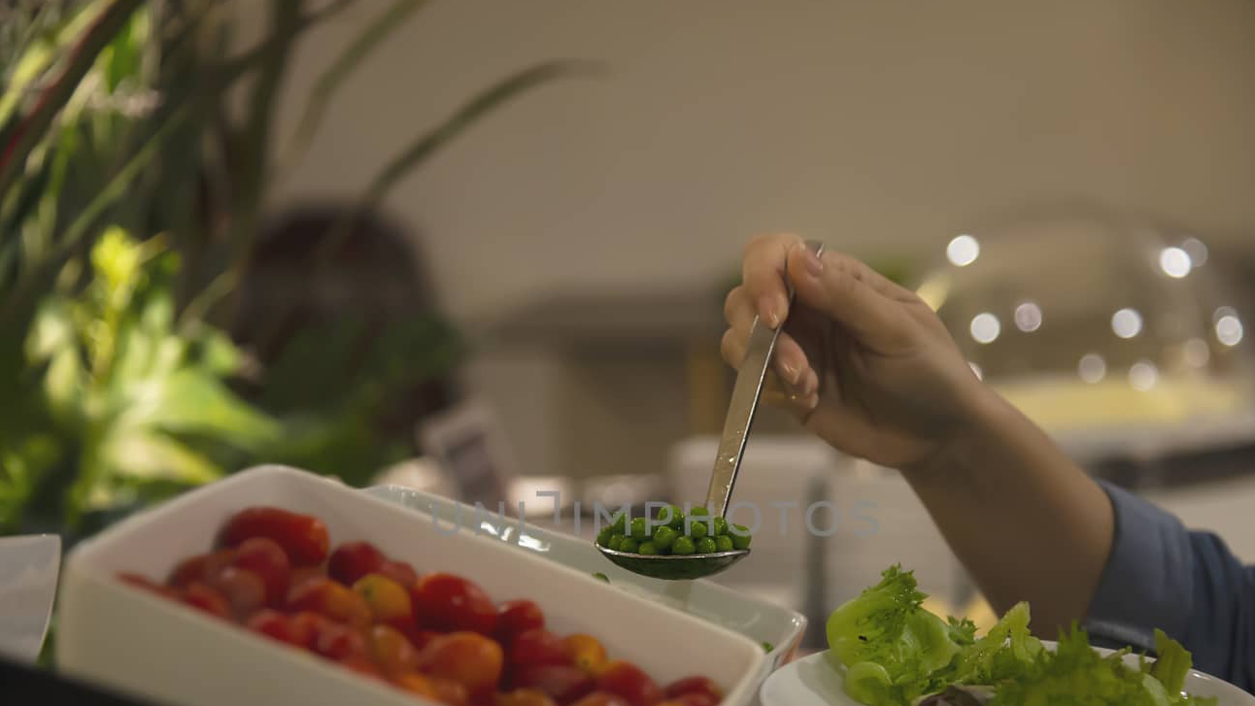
Which one is more distant from the lens: the metal ladle located at (726, 458) or the blue shirt cuff located at (1141, 576)?
Answer:
The blue shirt cuff
